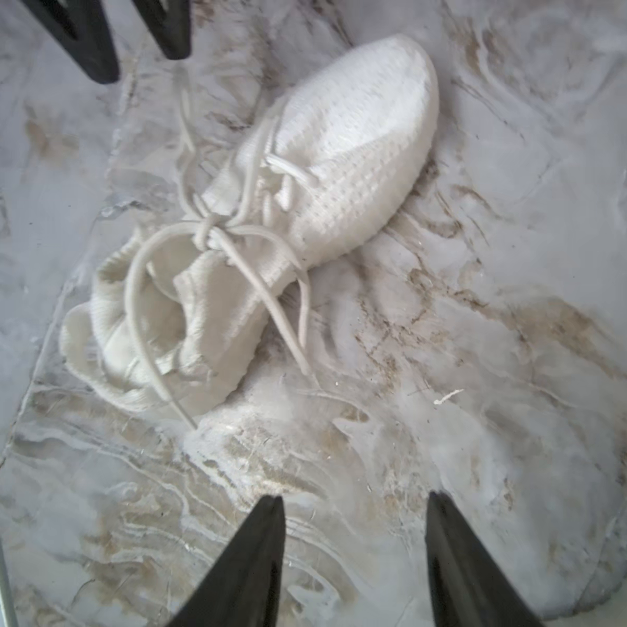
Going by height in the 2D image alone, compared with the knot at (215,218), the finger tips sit lower.
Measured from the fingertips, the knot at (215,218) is 5.0 inches away.
